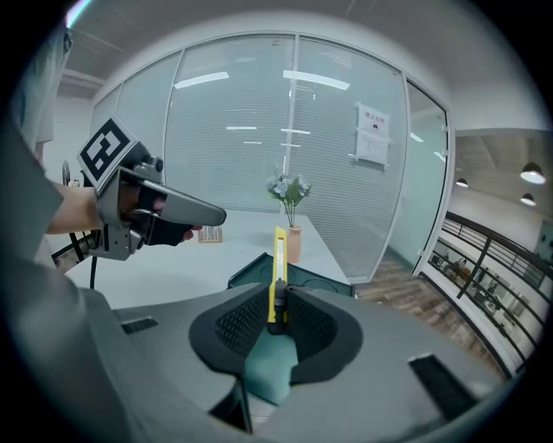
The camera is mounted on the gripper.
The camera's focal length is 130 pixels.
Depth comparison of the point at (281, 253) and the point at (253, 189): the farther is the point at (253, 189).
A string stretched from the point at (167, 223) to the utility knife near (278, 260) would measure 15.2 cm.
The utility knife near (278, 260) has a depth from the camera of 13.0 cm.
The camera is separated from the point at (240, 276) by 27.4 cm.
